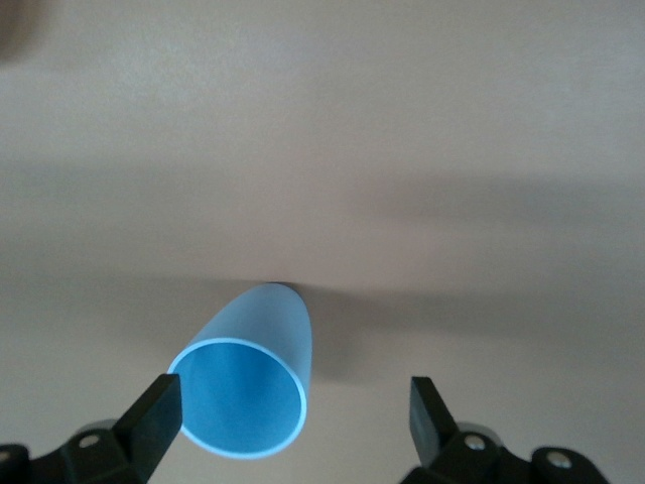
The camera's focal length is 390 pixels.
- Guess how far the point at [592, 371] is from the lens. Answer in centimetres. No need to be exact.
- approximately 30cm
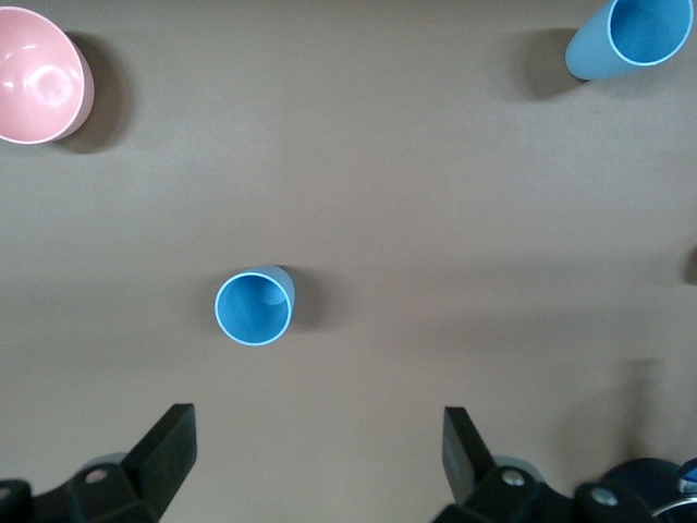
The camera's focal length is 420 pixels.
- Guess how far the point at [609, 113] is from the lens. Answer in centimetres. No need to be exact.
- approximately 50cm
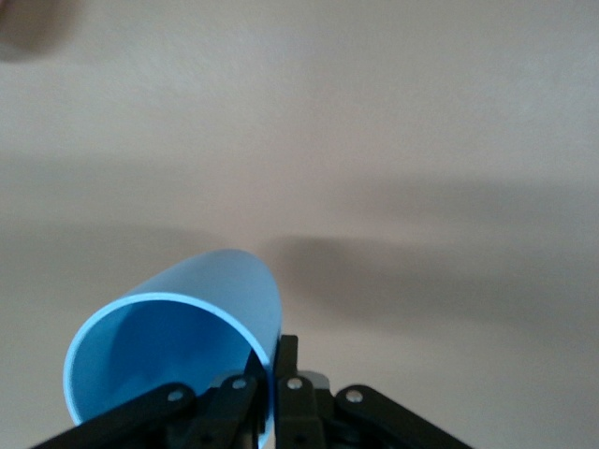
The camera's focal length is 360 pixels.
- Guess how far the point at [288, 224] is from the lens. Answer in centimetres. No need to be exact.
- approximately 30cm
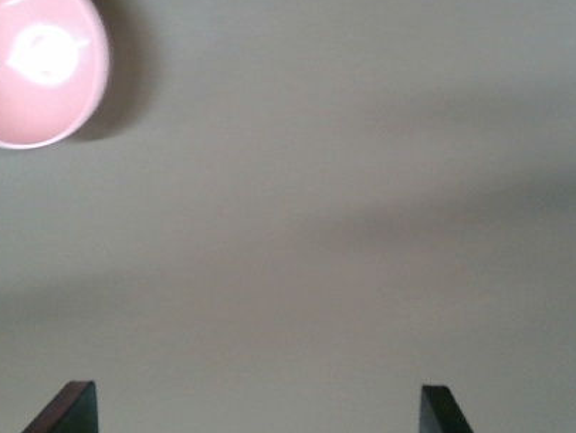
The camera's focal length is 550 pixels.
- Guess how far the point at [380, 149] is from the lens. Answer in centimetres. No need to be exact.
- approximately 45cm
